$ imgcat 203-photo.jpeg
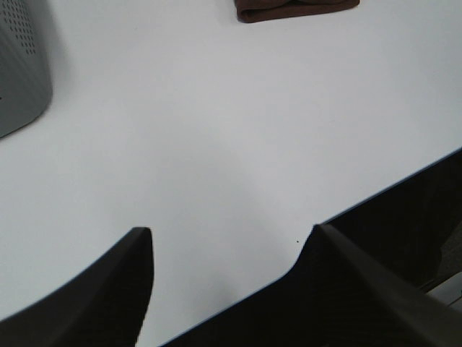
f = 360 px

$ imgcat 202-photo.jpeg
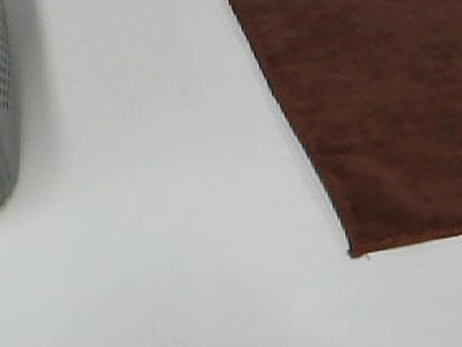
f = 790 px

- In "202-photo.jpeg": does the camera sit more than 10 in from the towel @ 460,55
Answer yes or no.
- Yes.
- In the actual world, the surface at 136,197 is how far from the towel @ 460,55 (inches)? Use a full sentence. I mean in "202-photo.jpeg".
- The distance of the surface at 136,197 from the towel @ 460,55 is about 9.8 in.
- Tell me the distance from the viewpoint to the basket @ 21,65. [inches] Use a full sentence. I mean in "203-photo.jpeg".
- In camera coordinates, the basket @ 21,65 has a depth of 13.6 in.
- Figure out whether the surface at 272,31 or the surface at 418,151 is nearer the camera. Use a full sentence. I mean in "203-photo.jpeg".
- Of the surface at 272,31 and the surface at 418,151, the one nearer the lens is the surface at 418,151.
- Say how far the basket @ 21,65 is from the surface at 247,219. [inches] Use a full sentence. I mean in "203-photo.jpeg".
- The vector from the basket @ 21,65 to the surface at 247,219 has a length of 10.3 in.
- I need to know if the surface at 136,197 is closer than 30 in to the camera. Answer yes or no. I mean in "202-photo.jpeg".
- Yes.
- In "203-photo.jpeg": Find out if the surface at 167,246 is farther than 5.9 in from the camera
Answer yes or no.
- Yes.
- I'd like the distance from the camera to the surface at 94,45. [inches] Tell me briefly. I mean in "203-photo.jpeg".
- The surface at 94,45 sits 17.7 in from the camera.
